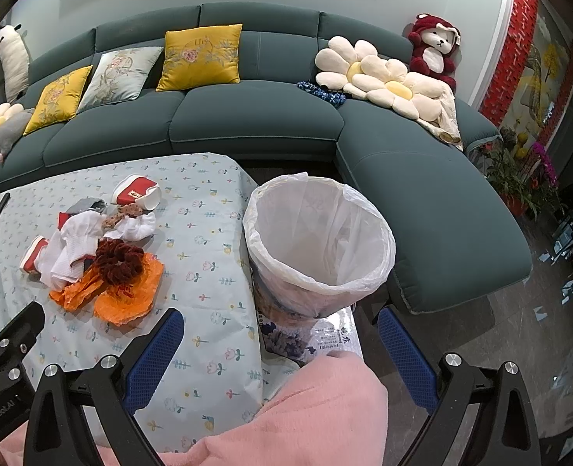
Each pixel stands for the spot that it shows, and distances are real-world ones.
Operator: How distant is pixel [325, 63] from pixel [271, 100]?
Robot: The segment joining pixel [271, 100] and pixel [325, 63] has a length of 53.8 centimeters.
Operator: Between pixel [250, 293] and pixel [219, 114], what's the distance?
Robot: The 3D distance between pixel [250, 293] and pixel [219, 114] comes to 75.0 centimeters.
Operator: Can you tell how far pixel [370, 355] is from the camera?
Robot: The scene depth at pixel [370, 355] is 71.0 centimeters.
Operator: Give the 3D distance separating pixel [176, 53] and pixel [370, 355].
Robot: Pixel [370, 355] lies at a distance from pixel [176, 53] of about 158.0 centimeters.
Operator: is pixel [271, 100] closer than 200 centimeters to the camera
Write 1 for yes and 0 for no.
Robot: 1
